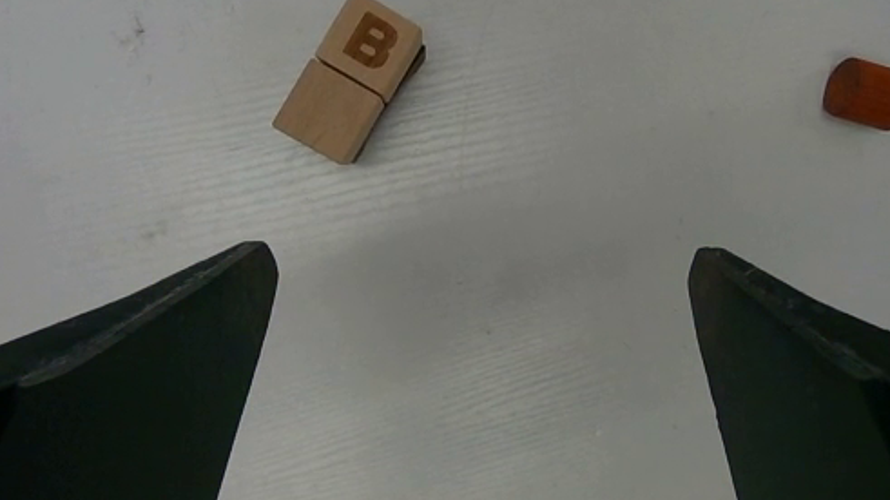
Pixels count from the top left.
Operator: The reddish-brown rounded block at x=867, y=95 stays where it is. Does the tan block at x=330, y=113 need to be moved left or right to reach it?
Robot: right
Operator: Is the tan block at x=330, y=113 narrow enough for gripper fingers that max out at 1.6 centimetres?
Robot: No
